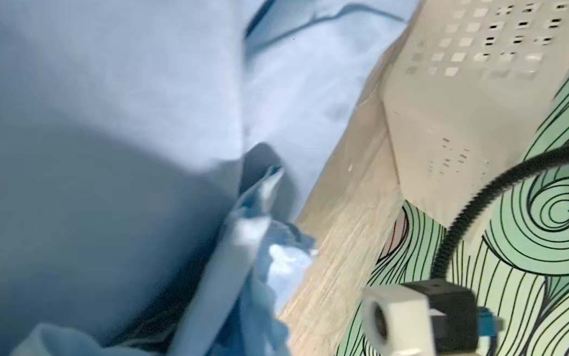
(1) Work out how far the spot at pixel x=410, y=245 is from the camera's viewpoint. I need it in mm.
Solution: 713 millimeters
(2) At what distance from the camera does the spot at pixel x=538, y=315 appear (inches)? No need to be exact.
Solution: 25 inches
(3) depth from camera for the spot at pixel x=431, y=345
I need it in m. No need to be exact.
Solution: 0.19 meters
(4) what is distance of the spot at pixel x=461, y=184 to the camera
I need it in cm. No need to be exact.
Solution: 37 centimeters
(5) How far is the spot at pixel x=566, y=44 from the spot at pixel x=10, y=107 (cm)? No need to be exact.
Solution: 30 centimeters
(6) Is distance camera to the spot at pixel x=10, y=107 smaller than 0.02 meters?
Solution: no
